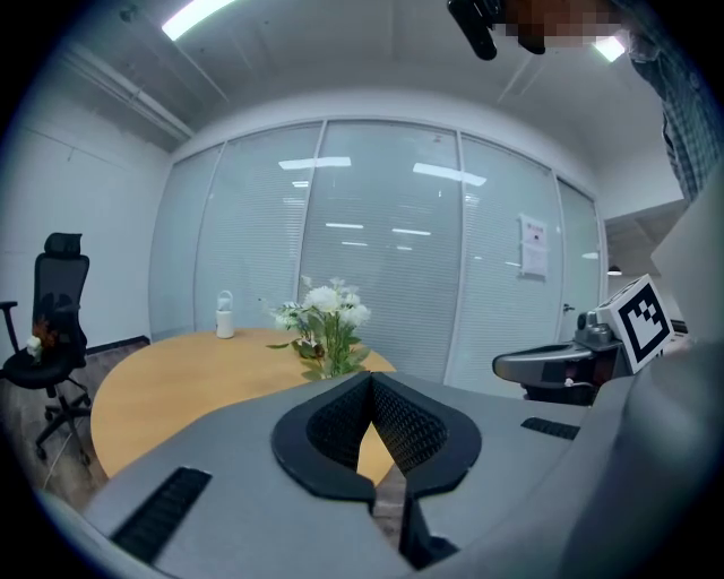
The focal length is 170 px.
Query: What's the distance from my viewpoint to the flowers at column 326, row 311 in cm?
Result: 27.1
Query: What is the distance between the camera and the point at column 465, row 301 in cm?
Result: 105.1
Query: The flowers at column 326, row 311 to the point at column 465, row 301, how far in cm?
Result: 107.1
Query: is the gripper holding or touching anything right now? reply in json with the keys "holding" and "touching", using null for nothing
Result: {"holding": null, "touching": null}
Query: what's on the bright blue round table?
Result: the table is light wood-coloured, not blue; there are flowers and a white container on it
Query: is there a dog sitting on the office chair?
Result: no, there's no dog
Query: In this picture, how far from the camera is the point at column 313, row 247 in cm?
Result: 108.6
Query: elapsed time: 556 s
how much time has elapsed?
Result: 556 s
